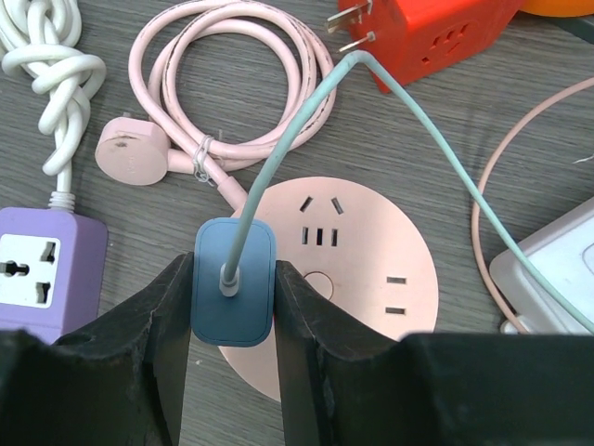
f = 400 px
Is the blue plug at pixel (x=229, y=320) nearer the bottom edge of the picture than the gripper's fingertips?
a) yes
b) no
a
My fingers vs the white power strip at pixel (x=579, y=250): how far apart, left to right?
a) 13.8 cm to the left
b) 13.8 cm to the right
b
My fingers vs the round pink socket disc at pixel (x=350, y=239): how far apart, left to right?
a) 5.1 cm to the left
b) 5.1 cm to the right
b
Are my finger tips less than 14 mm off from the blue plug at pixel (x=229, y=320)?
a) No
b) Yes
a
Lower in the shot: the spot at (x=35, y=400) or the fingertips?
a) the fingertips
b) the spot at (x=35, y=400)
b
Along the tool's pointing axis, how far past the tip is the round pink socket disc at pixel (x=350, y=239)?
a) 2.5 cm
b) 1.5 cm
a
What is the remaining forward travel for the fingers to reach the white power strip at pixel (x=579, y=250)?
1.1 cm
